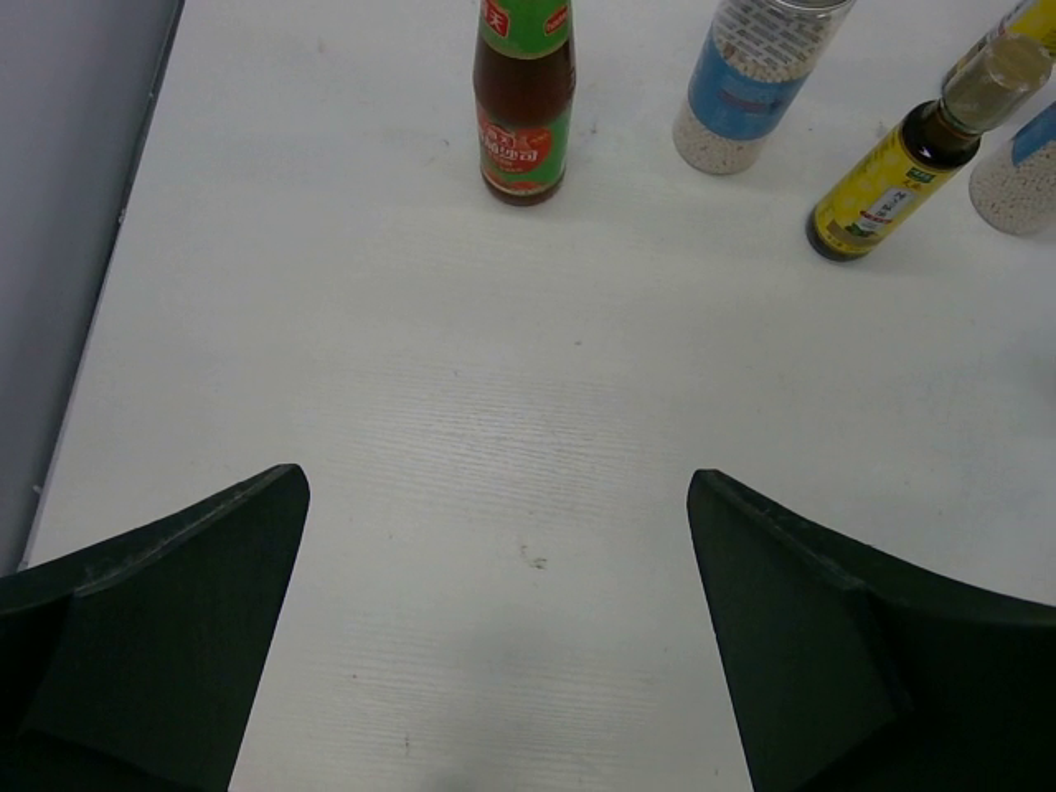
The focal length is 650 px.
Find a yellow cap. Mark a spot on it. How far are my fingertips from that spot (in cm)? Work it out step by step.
Where the fingertips would meet: at (496, 480), depth ≈ 14.9 cm
Yellow cap: at (1010, 70), depth ≈ 25.3 cm
Ahead = object depth - fingertip depth = 25.3 - 14.9 = 10.4 cm
Right of the fingertips ≈ 20.0 cm
Down from the fingertips ≈ -15.0 cm
Distance = sqrt(ahead^2 + right^2 + down^2) = sqrt(10.4^2 + 20.0^2 + (-15.0)^2) = 27.1 cm
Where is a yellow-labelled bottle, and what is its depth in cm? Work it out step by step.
Location: (933, 144)
Edges: (904, 120), (953, 173)
Apparent size = sqrt((953 - 904)^2 + (173 - 120)^2) = 72 px
Actual size ≈ 3.4 cm
Distance from the camera = focal length * actual size / apparent size = 650 * 3.4 / 72 = 30.7 cm
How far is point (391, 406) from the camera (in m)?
0.37
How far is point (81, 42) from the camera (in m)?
0.41
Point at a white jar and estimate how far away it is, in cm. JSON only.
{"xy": [1013, 182], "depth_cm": 37.4}
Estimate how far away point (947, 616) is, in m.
0.06
